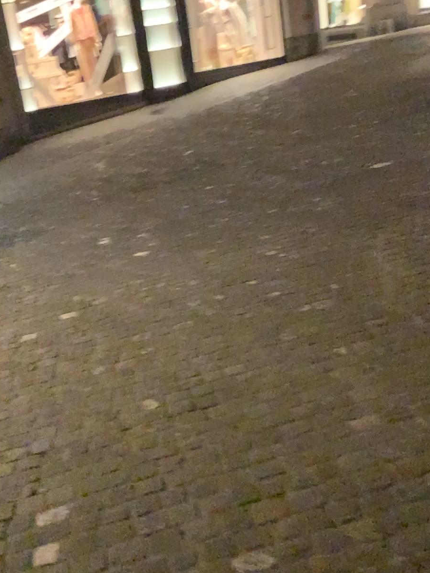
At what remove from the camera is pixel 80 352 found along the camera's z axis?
378cm

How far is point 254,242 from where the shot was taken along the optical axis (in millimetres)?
4952

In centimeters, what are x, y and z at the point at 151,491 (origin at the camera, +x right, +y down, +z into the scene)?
(-20, 65, 242)

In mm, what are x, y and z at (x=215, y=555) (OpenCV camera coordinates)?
(1, 731, 2056)

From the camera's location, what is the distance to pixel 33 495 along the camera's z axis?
2.56 metres

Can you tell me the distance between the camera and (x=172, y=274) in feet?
15.4

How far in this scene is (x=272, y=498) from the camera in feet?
7.40

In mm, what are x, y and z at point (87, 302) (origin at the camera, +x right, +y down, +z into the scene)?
(-757, 97, 4517)

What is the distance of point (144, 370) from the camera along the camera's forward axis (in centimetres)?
340

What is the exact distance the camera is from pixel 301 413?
2718 mm

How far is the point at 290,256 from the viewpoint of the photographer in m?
4.52

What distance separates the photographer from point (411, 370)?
2.84 m
